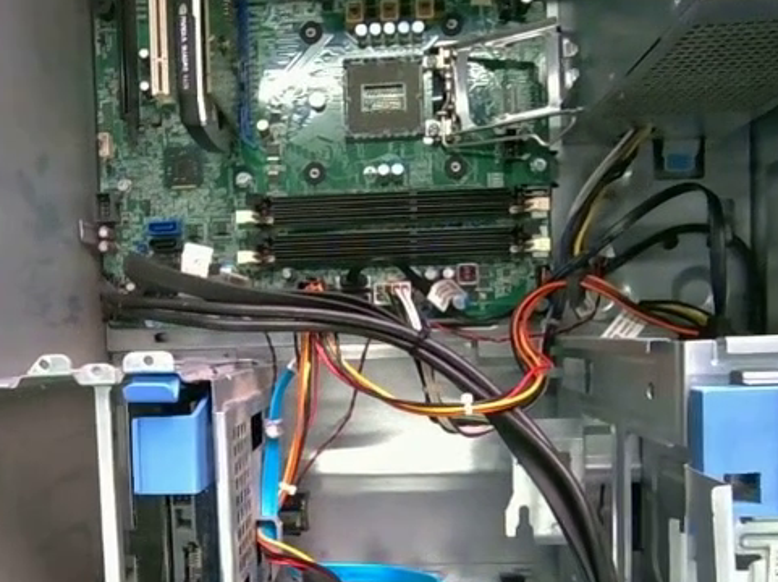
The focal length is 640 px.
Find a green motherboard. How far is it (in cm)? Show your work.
Position in the image: (316, 162)
Endpoints: (97, 144), (545, 144)
Apparent size = 545 - 97 = 448 px
True size: about 24.0 cm
Depth = focal length * true size / apparent size = 640 * 24.0 / 448 = 34.3 cm
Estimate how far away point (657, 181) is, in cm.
34.1
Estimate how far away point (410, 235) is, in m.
0.337
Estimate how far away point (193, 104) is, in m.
0.278
